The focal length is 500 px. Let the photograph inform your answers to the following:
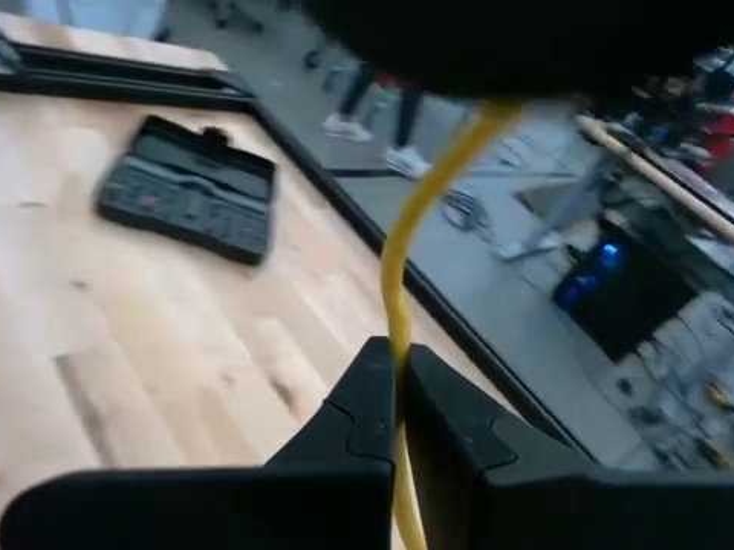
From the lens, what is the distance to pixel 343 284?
1.695ft

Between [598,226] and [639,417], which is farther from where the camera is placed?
[598,226]

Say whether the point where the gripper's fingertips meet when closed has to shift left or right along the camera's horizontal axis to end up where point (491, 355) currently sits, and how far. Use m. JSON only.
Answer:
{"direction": "right", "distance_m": 0.121}

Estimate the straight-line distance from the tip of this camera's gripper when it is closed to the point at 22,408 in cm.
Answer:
27.9

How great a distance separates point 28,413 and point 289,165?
43.9cm

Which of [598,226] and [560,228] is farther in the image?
[560,228]

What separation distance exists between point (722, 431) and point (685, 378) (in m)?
0.274

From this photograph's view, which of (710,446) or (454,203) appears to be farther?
(454,203)

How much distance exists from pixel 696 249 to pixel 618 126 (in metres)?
0.650

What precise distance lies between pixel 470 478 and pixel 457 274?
2.235m

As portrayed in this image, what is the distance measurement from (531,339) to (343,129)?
1.572 meters

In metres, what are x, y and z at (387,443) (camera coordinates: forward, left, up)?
(0.064, -0.003, -0.022)

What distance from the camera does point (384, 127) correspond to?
10.488 ft

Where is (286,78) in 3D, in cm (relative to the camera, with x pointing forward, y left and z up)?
(303.0, 49.5, 120.6)

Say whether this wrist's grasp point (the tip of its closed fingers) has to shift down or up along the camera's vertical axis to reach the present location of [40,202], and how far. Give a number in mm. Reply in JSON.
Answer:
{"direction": "up", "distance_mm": 79}

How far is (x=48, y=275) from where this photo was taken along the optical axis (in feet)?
1.171

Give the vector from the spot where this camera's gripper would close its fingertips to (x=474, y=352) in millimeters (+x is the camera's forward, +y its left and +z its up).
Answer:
(416, -106, -62)

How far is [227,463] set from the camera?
32.0 cm

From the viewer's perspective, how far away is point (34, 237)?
374mm

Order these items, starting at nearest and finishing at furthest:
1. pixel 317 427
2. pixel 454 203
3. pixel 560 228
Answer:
pixel 317 427, pixel 454 203, pixel 560 228

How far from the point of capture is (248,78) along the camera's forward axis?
2.762 meters

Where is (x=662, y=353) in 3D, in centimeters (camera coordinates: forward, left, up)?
(254.2, -149.9, -39.9)

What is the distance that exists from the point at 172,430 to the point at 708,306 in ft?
8.989

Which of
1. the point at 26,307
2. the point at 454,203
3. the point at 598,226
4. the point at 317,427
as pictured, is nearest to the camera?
the point at 317,427

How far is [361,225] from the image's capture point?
0.601 metres

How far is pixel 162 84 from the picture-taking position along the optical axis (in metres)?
0.603

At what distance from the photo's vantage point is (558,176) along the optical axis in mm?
3972
